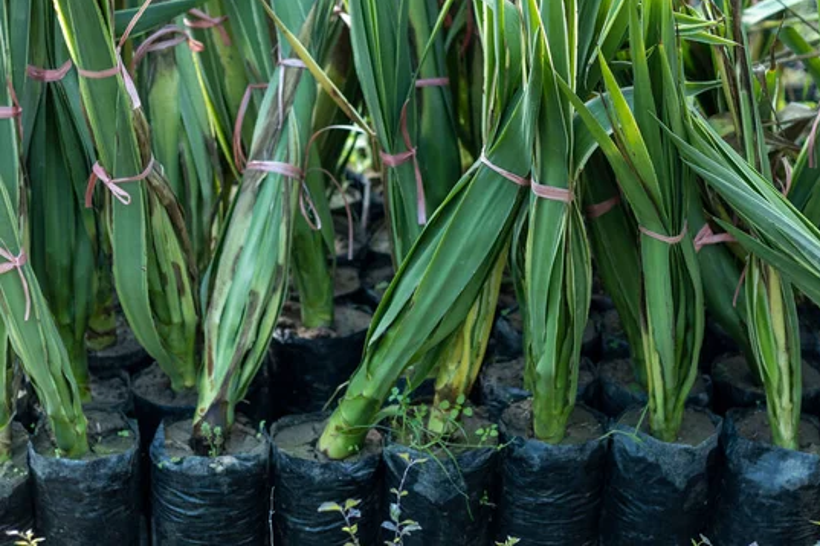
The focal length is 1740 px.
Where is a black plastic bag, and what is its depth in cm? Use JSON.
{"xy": [552, 484], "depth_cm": 188.6}
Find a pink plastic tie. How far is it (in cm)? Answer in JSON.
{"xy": [118, 55], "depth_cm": 179.5}
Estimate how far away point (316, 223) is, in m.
2.07
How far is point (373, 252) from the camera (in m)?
2.42
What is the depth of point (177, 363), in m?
2.00
